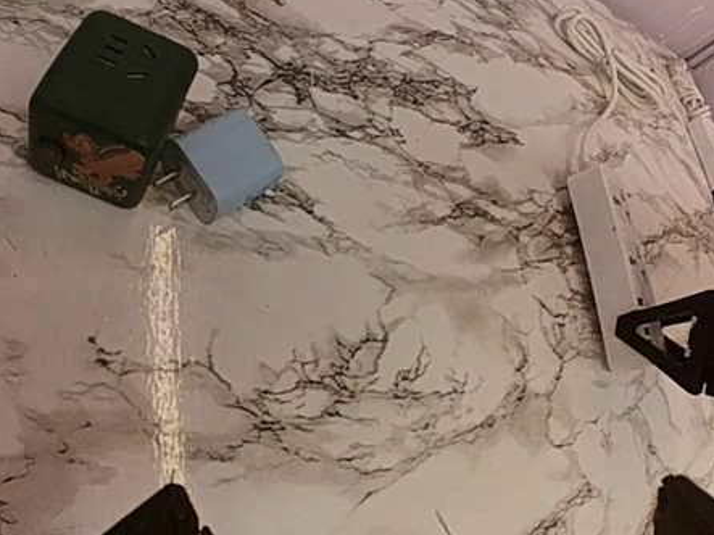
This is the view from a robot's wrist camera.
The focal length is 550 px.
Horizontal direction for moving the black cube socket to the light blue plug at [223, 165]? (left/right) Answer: right
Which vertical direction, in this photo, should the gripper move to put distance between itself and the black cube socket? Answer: down
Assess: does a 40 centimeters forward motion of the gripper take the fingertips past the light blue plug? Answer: yep
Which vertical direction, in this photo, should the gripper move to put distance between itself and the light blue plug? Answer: down
